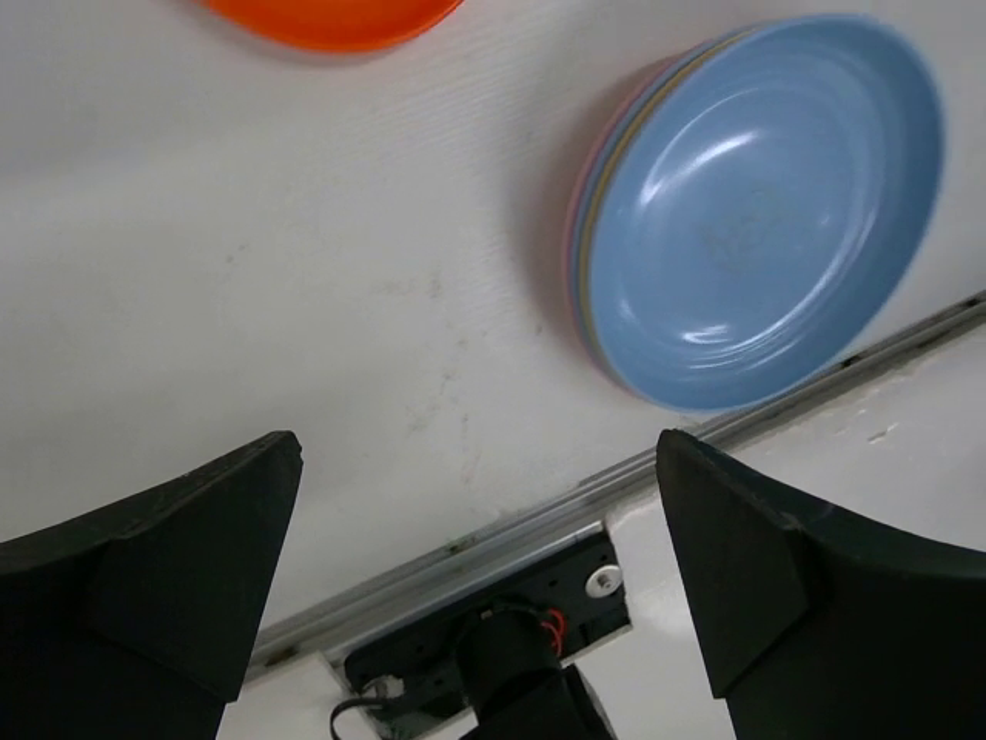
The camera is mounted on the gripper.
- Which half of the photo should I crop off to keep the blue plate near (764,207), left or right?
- left
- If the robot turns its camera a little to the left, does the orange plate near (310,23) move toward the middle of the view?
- yes
